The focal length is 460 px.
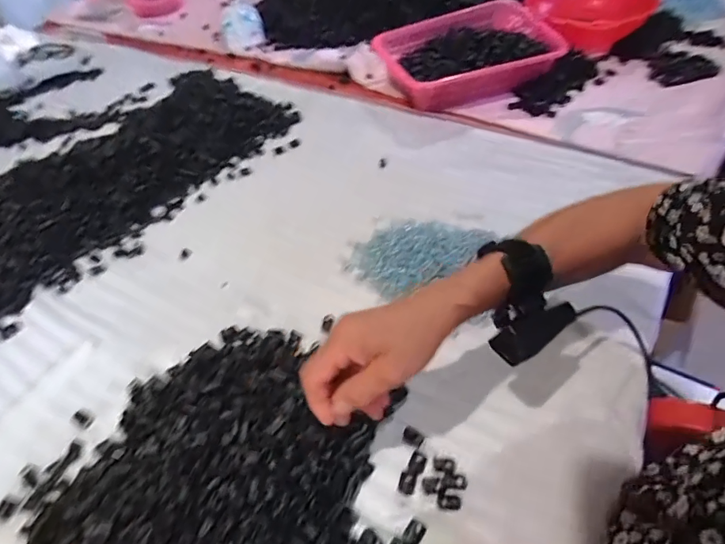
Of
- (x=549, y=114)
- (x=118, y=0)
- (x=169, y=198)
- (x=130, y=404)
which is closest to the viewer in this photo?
(x=130, y=404)

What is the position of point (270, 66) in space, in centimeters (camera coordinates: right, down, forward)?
(-20.1, -44.6, 99.2)

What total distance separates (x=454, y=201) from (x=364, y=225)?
13.2cm

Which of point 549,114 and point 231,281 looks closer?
point 231,281

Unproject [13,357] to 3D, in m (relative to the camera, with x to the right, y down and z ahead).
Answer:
(-0.424, 0.104, 0.539)

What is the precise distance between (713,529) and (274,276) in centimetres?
47.8

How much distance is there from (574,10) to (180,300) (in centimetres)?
114.5

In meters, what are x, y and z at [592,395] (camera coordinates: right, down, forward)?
(0.230, 0.124, 0.463)

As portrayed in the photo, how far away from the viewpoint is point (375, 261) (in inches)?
23.38

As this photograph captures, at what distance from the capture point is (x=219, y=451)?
1.325ft

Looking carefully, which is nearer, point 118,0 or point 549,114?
point 549,114

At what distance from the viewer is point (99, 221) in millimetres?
662

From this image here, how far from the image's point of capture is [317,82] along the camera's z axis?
953mm

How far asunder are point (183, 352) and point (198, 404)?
10.8 centimetres

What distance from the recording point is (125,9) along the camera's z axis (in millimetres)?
1226

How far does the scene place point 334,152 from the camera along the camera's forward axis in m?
0.760

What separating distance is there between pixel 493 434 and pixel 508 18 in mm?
936

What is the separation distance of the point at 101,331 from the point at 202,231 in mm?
191

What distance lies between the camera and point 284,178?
2.387 ft

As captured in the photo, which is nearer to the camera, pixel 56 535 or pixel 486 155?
pixel 56 535

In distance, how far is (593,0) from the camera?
1.089 m

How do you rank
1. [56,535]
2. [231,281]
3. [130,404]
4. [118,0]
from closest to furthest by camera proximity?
[56,535] < [130,404] < [231,281] < [118,0]

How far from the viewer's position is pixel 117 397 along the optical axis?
1.617 ft
